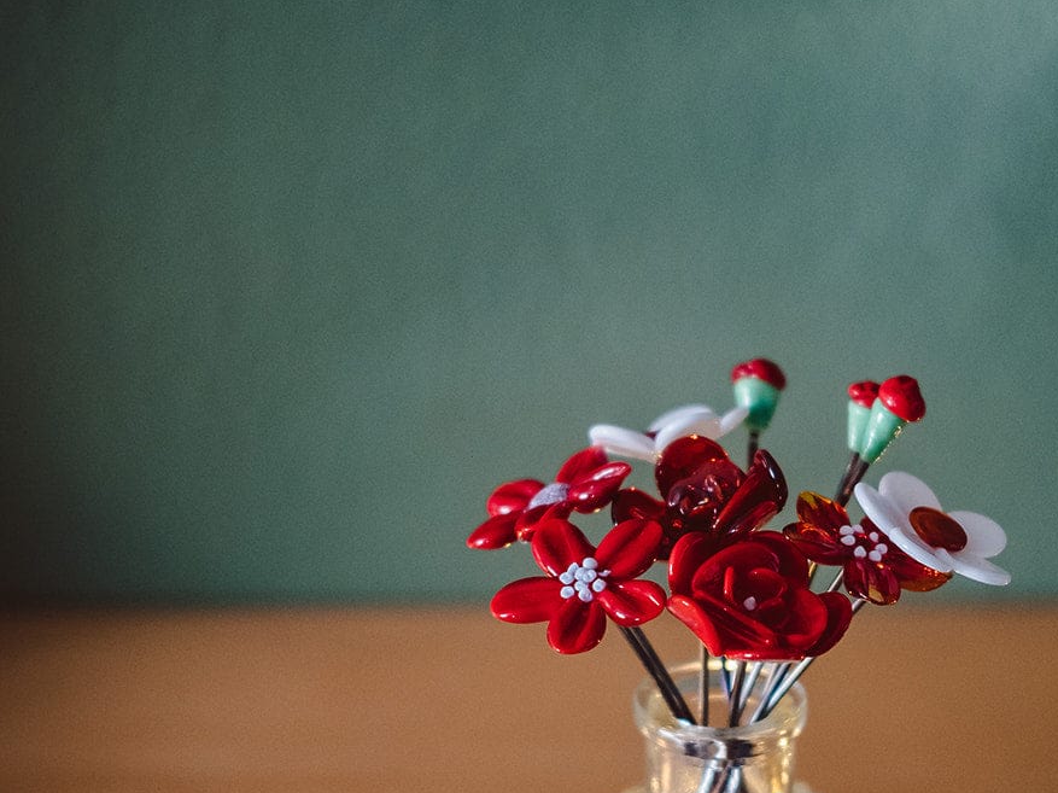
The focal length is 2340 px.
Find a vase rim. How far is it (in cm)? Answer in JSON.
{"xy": [717, 735], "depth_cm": 41.0}
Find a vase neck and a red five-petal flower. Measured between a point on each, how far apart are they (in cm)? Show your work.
Vase neck: pixel (718, 768), depth ≈ 41.9 cm
Red five-petal flower: pixel (585, 584), depth ≈ 38.5 cm
Offset across the image ≈ 4.2 cm
Depth offset = 41.9 - 38.5 = 3.4 cm
Distance = sqrt(offset across the image^2 + depth offset^2) = sqrt(4.2^2 + 3.4^2) = 5.4 cm
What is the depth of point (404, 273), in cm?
63.2
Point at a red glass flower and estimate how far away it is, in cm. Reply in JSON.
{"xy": [753, 598], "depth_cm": 37.5}
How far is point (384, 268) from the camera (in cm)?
63.1
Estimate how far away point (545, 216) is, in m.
0.63
